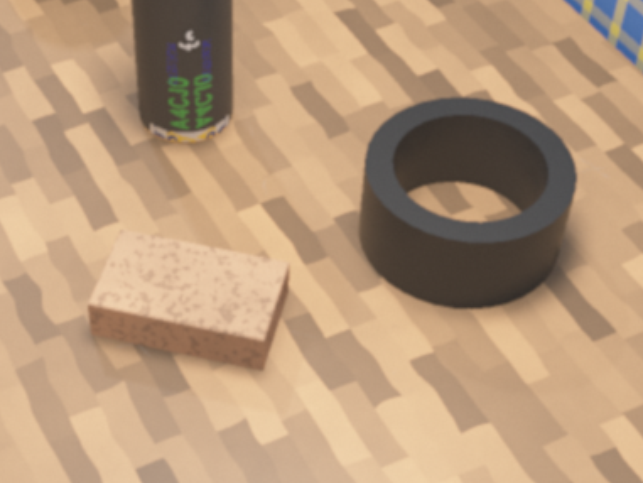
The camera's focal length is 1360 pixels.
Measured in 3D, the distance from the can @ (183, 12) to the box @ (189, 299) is 14.8cm.
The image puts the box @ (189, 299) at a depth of 64.2cm.
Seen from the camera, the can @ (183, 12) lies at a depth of 68.2cm.
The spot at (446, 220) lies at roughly 65.2cm from the camera.
